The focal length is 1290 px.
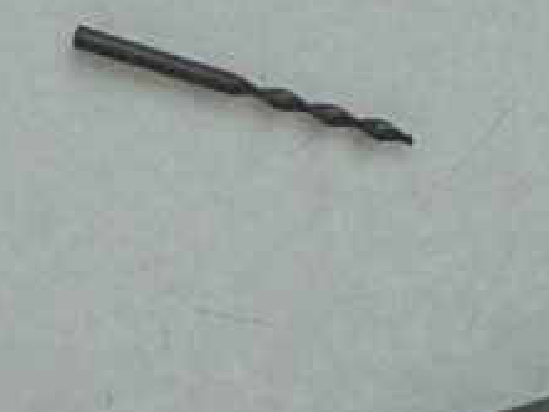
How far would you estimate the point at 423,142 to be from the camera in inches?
9.30

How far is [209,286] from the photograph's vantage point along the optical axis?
0.24m

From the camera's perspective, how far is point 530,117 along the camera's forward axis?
237 millimetres

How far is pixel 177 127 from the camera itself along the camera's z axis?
0.23 metres

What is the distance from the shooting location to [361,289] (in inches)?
9.83

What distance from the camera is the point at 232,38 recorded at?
221 mm

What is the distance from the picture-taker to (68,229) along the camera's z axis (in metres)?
0.23

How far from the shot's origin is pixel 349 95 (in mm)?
229
